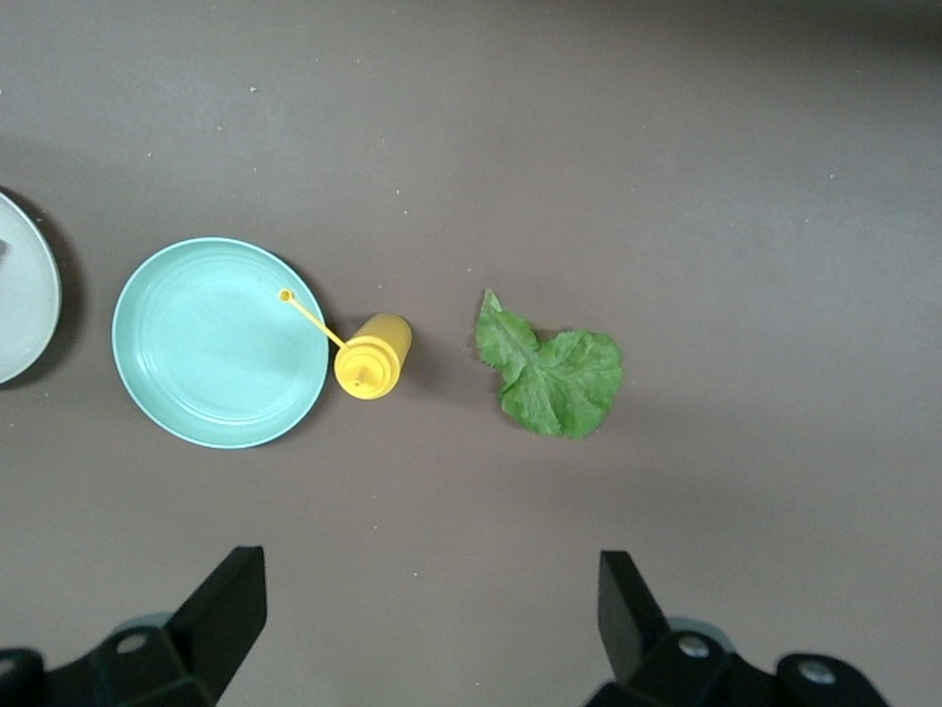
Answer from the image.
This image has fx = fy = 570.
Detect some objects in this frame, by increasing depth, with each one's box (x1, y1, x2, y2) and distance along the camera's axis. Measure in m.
yellow cup with straw: [278, 289, 412, 399]; 0.404 m
white plate: [0, 193, 60, 383]; 0.526 m
turquoise plate: [112, 237, 328, 449]; 0.544 m
green lettuce leaf: [475, 290, 623, 439]; 0.558 m

